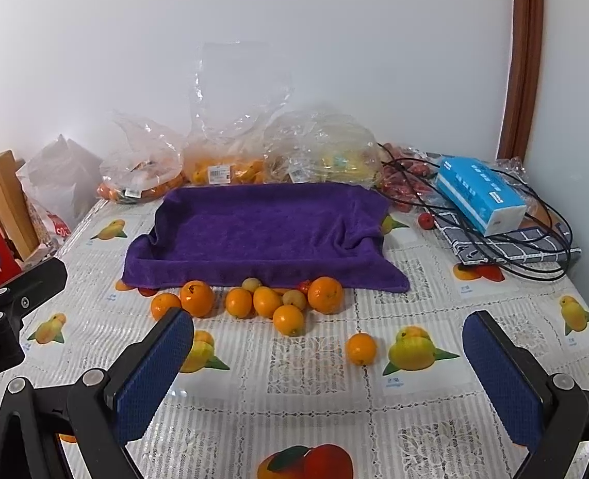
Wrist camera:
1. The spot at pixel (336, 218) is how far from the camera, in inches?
20 in
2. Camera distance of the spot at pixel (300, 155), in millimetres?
537 mm
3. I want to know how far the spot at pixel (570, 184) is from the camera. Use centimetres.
42 cm
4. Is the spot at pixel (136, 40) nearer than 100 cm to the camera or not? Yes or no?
yes
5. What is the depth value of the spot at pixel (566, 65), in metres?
0.37 m
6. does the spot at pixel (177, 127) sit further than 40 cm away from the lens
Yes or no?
yes
